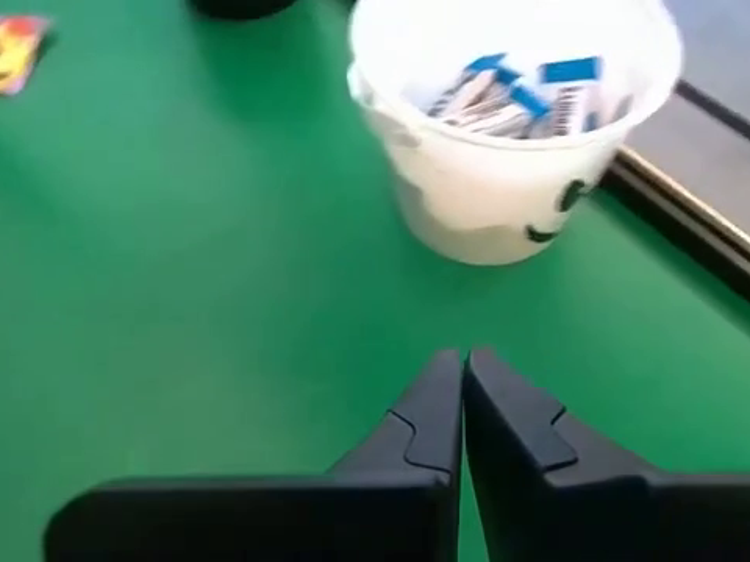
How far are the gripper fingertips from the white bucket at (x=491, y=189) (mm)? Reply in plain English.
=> 131mm, roughly.
